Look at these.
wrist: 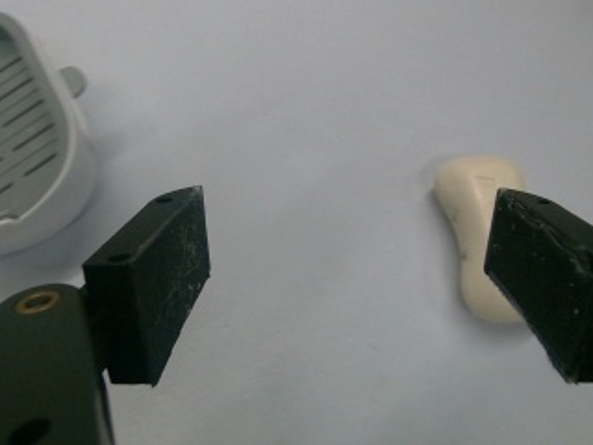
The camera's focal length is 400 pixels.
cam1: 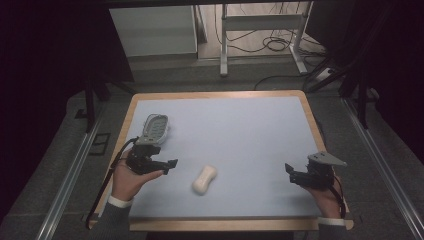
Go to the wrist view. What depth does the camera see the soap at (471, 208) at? ~20.5 cm
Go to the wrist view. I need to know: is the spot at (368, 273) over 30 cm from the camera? no
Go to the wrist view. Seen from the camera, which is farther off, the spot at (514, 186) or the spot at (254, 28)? the spot at (254, 28)
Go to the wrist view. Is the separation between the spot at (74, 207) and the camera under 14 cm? no
